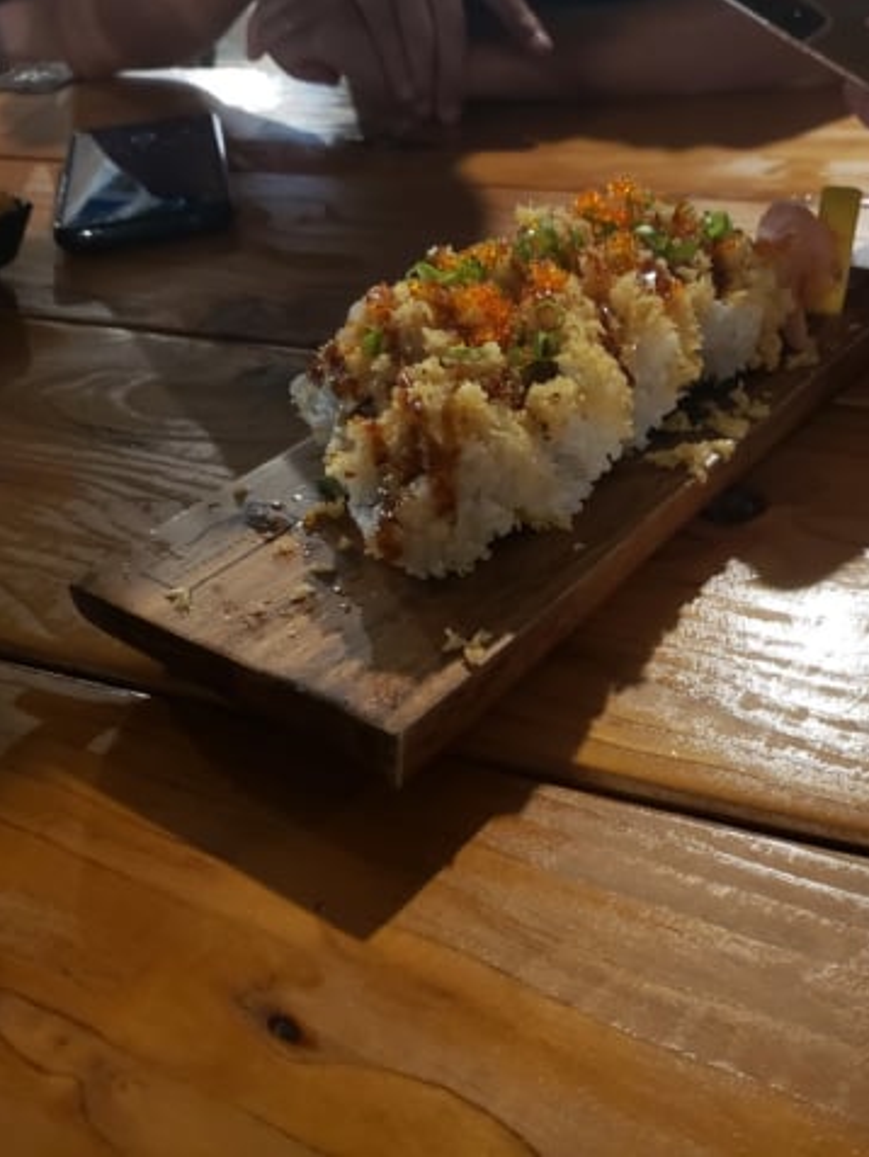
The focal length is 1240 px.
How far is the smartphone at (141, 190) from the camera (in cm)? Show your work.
Edge pixels: (55, 197), (228, 168)
Actual size across the view ≈ 9.1 cm
Apparent size = √((228 - 55)² + (197 - 168)²) = 175 px
Depth = focal length · actual size / apparent size = 1240 · 9.1 / 175 = 64.5 cm
